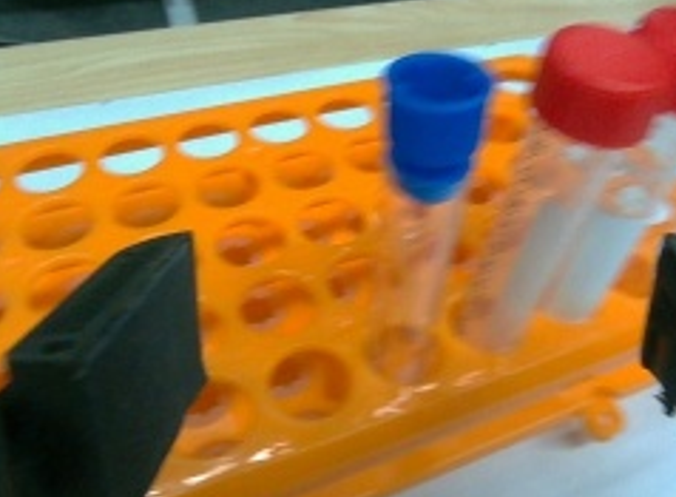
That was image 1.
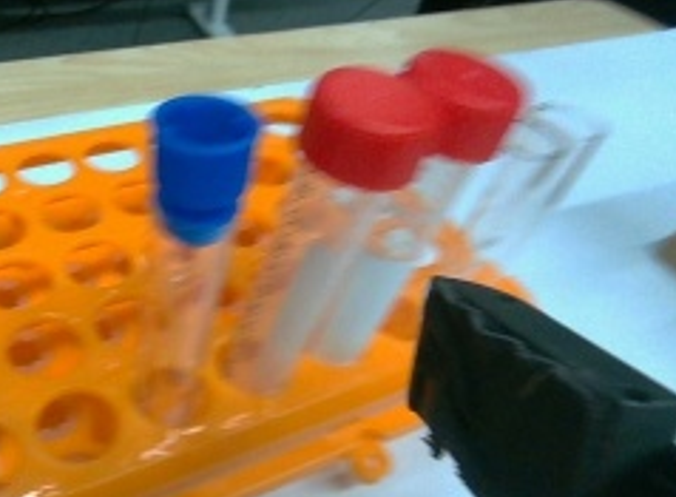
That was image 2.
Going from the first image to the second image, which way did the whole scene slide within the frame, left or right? left
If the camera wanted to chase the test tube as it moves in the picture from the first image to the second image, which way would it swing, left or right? left
